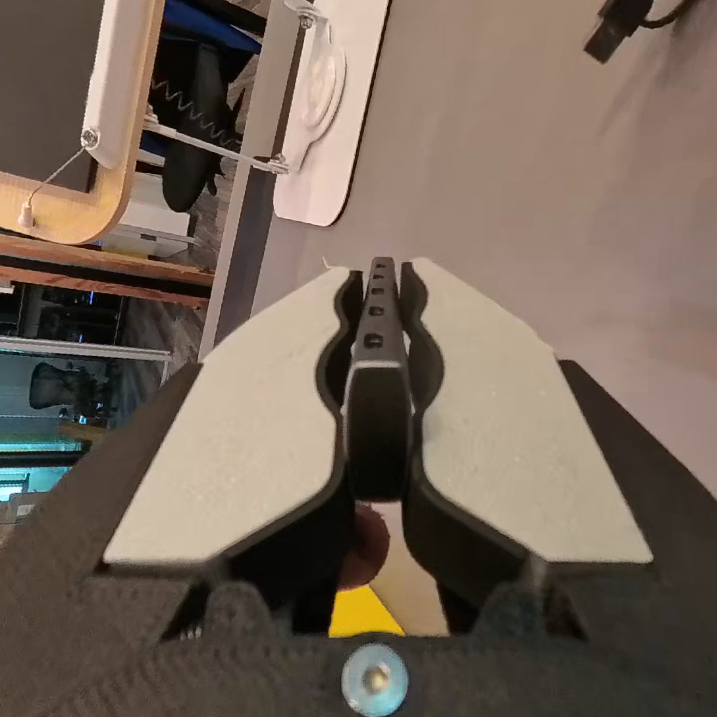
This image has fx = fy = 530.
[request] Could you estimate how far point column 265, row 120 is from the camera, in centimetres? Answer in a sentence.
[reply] It's 60.8cm away.
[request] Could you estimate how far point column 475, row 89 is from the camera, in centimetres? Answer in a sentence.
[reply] It's 28.4cm away.
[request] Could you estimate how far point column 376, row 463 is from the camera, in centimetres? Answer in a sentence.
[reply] It's 7.5cm away.
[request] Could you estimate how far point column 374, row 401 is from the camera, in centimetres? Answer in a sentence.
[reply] It's 7.3cm away.
